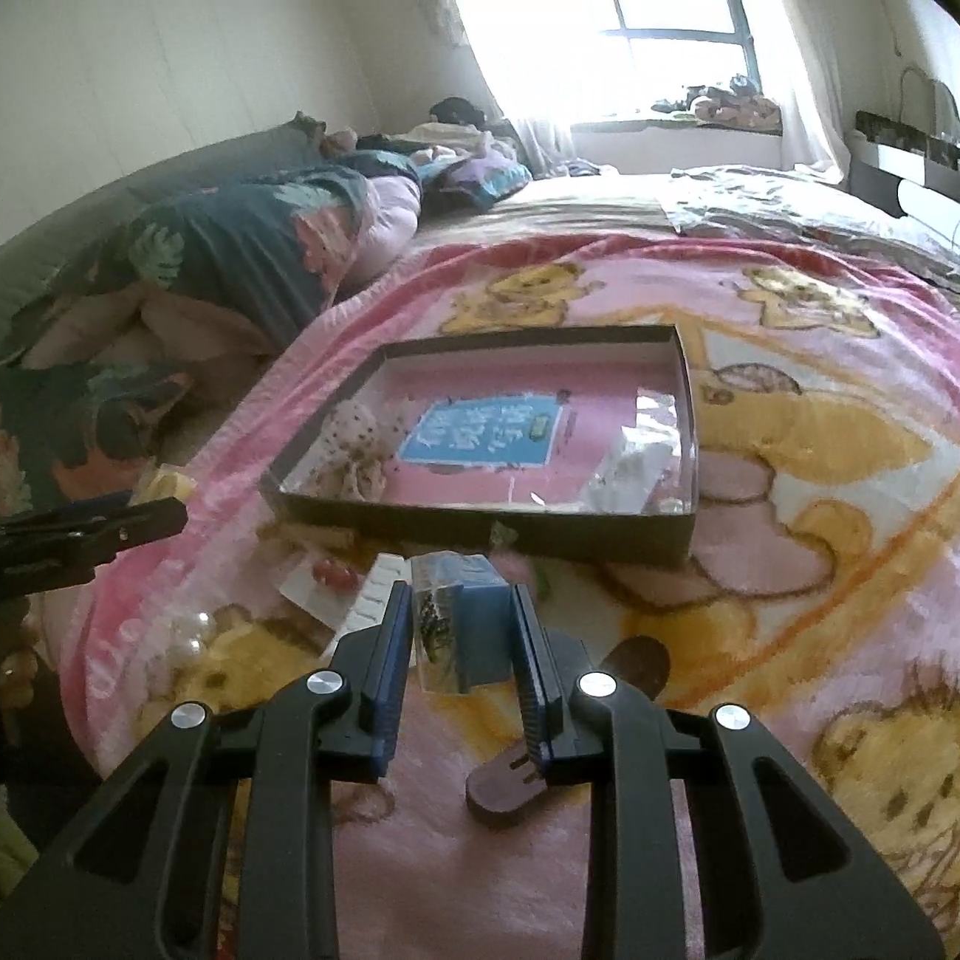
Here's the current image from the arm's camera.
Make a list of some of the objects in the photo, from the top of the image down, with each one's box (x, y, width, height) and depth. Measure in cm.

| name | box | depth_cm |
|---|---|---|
| blue pillow | [429, 151, 103, 61] | 113.7 |
| blue card | [398, 394, 162, 73] | 34.5 |
| clear plastic packet | [147, 611, 72, 88] | 25.1 |

